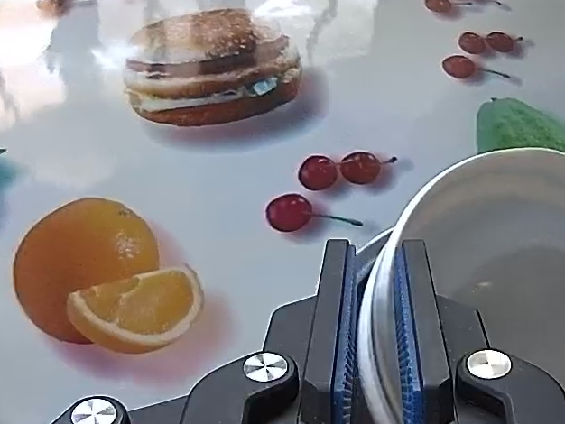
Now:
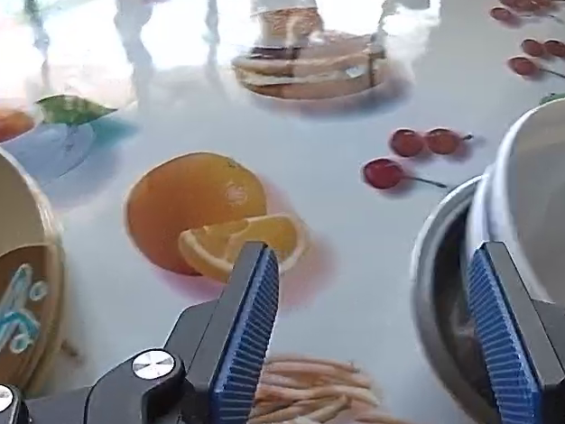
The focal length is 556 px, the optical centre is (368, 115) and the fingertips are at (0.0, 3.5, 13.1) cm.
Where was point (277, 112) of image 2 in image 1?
[174, 142]
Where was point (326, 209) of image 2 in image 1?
[223, 260]
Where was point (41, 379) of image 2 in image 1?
out of view
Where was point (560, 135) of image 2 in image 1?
[502, 186]
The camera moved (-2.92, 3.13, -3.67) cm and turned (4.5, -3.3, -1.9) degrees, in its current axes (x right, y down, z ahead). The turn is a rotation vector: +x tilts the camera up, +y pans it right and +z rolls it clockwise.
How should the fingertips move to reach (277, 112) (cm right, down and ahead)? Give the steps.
Match in image 1: (174, 142)
Lens distortion: too large to triangulate
Depth by eye ≈ 28.5 cm
Right of the camera = (x − centre x) × depth ÷ focal length = (277 − 368) × 28.5 ÷ 556 = -4.7 cm
Down from the camera = (y − centre y) × depth ÷ focal length = (112 − 115) × 28.5 ÷ 556 = -0.2 cm
From the fingertips = (right, down, depth) − fingertips = (-4.7, -0.2, 28.5) − (0.0, 3.5, 13.1) = (-4.7, -3.7, 15.4) cm
Between the fingers? no
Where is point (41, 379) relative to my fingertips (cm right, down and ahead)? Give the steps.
Match in image 1: out of view, so can't triangulate
Depth by eye ≈ 15.6 cm
Right of the camera ≈ -11.6 cm
Down from the camera ≈ 9.4 cm
From the fingertips = (right, down, depth) − fingertips = (-11.6, 9.4, 15.6) − (0.0, 3.5, 13.1) = (-11.6, 5.9, 2.5) cm
Between the fingers? no
